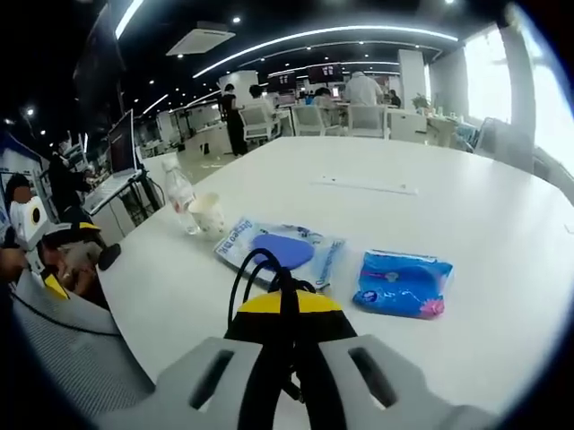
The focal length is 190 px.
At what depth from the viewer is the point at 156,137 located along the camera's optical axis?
4.513 m

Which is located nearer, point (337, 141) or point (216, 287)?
point (216, 287)

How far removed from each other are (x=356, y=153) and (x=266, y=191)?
0.407m

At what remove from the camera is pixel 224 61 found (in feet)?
11.931

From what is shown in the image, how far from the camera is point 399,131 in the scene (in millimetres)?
2356

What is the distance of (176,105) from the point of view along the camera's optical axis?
4.442 m

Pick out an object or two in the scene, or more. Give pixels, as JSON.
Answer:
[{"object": "black cable", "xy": [261, 253]}]

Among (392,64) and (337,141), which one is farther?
(392,64)

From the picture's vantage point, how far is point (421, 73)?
3123mm

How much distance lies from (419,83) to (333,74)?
3171 millimetres

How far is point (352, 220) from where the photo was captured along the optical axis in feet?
1.180

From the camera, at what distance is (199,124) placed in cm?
497.0

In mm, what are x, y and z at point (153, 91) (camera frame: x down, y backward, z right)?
(-3495, -3620, -3987)

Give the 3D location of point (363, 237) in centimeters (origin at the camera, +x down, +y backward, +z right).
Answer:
(4.7, -31.4, 13.0)

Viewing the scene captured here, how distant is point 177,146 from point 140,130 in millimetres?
1448

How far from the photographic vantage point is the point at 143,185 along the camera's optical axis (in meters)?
0.695

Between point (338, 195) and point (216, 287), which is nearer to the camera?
point (216, 287)

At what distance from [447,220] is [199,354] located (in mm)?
443
